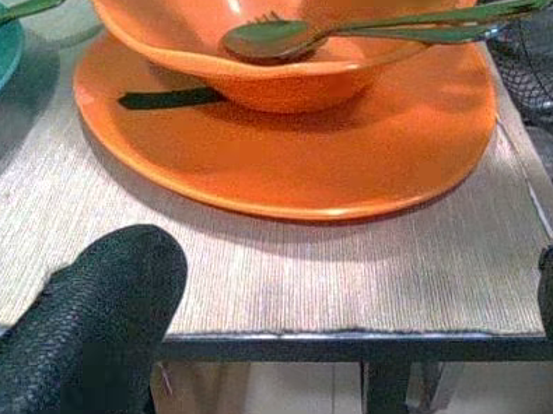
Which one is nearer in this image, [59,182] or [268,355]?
[268,355]

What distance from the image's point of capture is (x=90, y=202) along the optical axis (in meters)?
0.252

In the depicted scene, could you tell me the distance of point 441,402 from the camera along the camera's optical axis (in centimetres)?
82.0

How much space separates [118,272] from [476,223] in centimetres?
18.2

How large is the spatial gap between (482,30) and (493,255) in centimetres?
9.2

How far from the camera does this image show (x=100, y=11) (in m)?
0.250

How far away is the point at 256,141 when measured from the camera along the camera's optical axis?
0.268m

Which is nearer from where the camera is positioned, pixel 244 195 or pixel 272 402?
pixel 244 195

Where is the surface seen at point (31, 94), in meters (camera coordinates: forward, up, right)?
(0.313, 0.060, -0.131)

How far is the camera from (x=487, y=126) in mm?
257

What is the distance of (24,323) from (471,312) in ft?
0.547

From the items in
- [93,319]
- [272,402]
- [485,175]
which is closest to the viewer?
[93,319]

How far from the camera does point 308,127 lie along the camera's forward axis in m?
0.275

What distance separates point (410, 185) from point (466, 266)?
41 millimetres

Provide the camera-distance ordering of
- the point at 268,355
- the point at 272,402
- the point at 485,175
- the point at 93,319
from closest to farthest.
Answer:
the point at 93,319 → the point at 268,355 → the point at 485,175 → the point at 272,402

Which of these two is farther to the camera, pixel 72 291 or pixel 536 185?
pixel 536 185

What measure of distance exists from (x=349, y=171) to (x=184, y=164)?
7.2 cm

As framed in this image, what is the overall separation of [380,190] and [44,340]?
18.3 cm

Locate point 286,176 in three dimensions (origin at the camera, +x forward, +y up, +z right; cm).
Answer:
(24.7, 1.3, 0.4)

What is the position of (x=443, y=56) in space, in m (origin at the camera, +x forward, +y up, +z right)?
(0.305, 0.082, 0.090)

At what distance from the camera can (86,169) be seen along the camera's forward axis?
267mm

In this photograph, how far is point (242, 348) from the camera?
0.202 m

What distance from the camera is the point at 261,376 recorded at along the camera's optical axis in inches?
34.03
